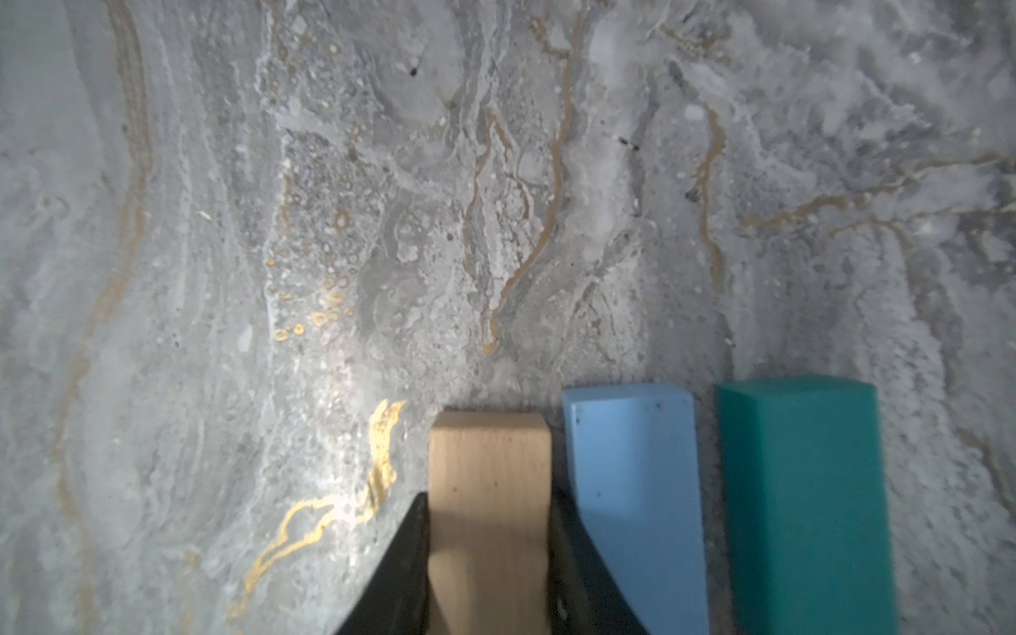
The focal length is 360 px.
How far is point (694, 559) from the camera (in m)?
0.08
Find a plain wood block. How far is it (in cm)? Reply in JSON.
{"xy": [487, 455], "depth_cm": 8.0}
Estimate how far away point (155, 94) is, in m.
0.10
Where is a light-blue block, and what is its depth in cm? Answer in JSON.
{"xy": [633, 482], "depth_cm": 8.1}
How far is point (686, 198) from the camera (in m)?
0.09
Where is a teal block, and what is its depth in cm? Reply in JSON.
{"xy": [797, 493], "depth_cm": 8.0}
